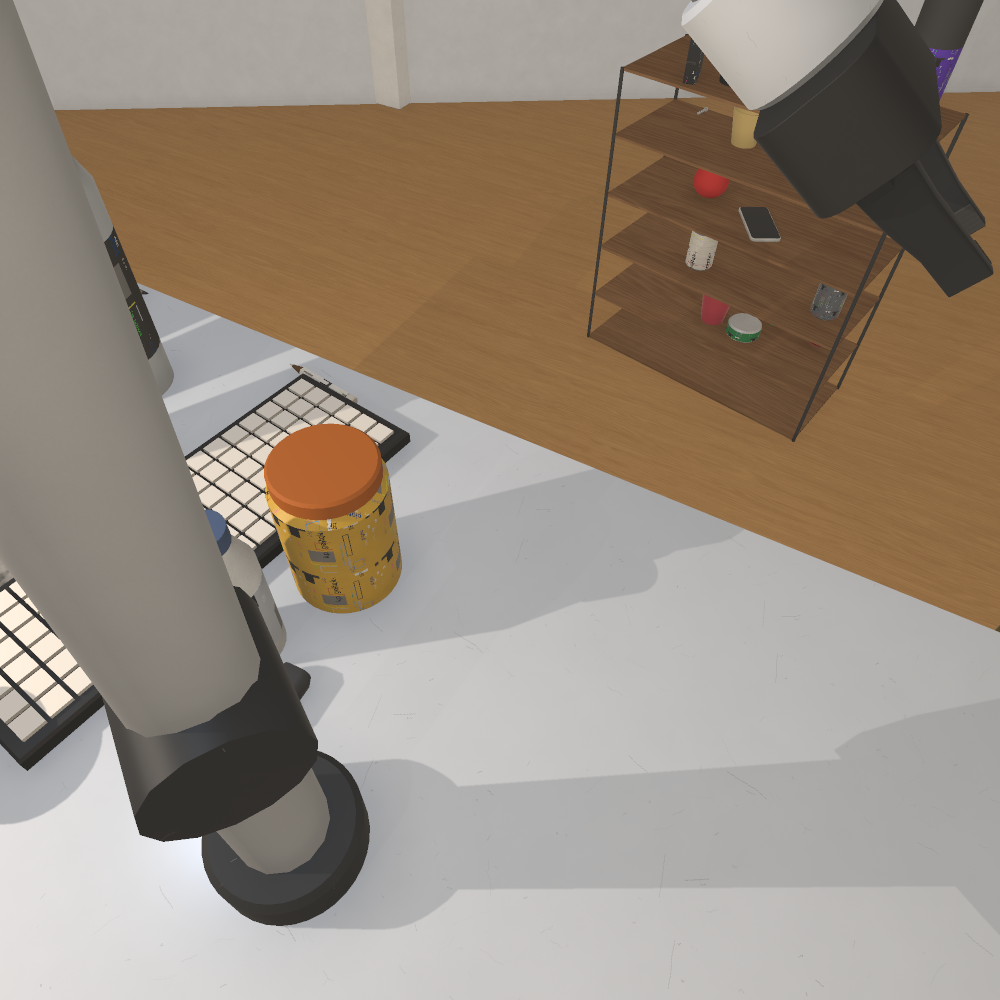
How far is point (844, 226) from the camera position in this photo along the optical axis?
173.4 centimetres

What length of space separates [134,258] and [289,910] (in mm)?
2459

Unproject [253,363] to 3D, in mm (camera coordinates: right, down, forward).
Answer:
(-237, -131, 716)

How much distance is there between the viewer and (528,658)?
0.52 meters

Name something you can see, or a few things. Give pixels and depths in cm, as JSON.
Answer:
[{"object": "jar", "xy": [334, 516], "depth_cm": 45.5}]

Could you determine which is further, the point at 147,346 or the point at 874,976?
the point at 147,346

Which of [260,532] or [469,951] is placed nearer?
[469,951]

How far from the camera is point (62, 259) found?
14.2 cm

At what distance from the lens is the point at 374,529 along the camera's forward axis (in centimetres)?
48.1

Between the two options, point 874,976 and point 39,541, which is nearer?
point 39,541

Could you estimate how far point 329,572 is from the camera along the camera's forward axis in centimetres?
49.2

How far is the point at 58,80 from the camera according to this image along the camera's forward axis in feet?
9.81

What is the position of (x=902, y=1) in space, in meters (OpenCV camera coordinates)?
(1.628, -2.016, 3.014)

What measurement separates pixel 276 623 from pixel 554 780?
0.21 metres

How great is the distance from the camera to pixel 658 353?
6.867ft

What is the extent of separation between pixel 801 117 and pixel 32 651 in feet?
1.77

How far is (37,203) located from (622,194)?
1860 millimetres

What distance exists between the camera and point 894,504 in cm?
175.2
